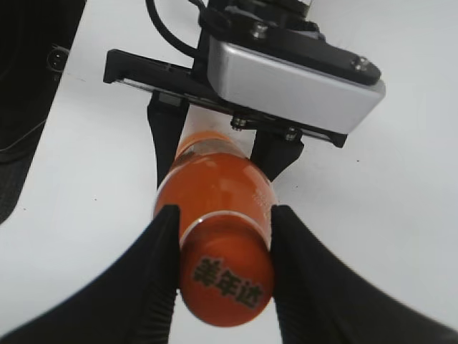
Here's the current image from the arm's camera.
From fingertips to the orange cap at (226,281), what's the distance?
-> 2.1 cm
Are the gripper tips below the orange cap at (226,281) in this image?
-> no
